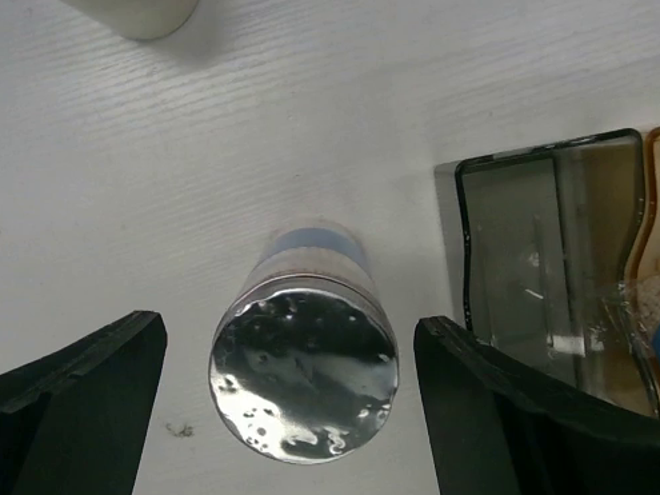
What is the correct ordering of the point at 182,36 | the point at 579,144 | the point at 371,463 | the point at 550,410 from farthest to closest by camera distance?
the point at 371,463 > the point at 182,36 > the point at 579,144 > the point at 550,410

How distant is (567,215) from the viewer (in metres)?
0.291

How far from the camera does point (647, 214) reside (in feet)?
0.757

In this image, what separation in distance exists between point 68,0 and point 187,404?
220 mm

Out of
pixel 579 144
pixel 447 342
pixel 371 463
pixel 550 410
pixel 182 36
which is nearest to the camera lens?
pixel 550 410

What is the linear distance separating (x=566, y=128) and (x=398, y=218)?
101mm

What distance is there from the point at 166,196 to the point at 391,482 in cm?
21.8

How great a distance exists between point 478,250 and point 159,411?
0.210 metres

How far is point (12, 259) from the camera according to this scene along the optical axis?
0.291 meters

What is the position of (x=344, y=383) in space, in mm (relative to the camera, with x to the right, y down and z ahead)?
(4, 39, 150)

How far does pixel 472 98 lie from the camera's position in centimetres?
28.1

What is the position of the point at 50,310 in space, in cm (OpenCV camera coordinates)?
(-16.4, 3.7, 29.6)

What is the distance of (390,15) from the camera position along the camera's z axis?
0.274m

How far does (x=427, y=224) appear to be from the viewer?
29.2cm

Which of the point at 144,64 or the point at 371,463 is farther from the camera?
the point at 371,463

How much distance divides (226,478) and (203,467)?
1.6 cm

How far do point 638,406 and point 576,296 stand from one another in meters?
0.064

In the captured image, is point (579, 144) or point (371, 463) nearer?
point (579, 144)

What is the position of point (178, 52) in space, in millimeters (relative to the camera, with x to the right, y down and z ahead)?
(-81, -103, 275)

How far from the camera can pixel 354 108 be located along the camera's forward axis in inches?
11.07

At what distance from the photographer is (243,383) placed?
150mm

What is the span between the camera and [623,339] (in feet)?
0.870

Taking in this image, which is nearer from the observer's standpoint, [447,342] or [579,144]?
[447,342]
